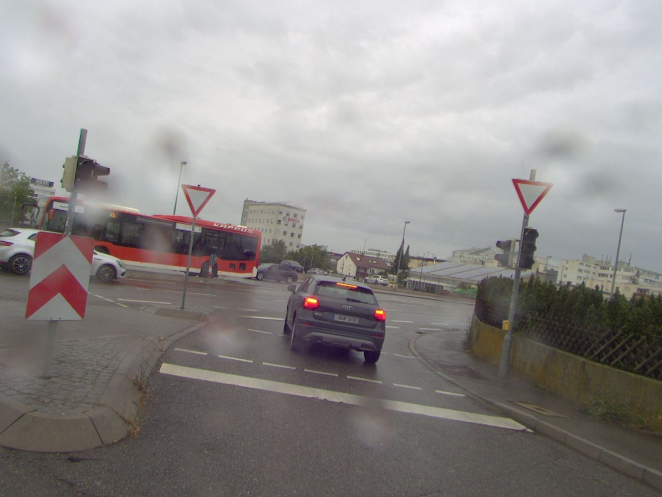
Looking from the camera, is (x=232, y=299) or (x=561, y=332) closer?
(x=561, y=332)

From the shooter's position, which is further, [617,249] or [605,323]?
[617,249]

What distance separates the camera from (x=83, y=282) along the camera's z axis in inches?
166

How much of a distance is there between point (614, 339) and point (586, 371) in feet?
2.39

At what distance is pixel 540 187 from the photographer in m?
10.0

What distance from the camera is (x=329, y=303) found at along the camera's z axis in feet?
28.4

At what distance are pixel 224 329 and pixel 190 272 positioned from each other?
1634 cm

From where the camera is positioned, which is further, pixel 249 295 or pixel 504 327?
pixel 249 295

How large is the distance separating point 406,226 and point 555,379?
46.5m

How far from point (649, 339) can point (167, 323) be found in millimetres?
8463

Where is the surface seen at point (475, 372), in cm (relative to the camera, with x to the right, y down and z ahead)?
(385, 320, 1266)

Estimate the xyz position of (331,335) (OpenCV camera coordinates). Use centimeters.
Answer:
(-1, 153, 858)

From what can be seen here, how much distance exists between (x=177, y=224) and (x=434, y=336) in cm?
1510

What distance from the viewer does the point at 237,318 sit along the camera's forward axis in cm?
1245

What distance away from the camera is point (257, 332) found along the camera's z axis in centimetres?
1052

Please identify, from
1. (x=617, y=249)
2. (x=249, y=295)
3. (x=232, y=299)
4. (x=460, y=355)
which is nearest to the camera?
(x=460, y=355)

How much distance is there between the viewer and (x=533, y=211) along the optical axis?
10009 millimetres

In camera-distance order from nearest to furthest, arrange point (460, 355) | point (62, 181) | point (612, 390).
point (612, 390) < point (62, 181) < point (460, 355)

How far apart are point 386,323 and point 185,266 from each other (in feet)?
61.7

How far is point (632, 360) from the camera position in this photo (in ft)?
24.3

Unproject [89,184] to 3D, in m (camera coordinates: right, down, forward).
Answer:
(-4.20, -1.08, 8.02)

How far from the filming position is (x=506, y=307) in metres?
11.5

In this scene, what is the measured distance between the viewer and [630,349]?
7424mm
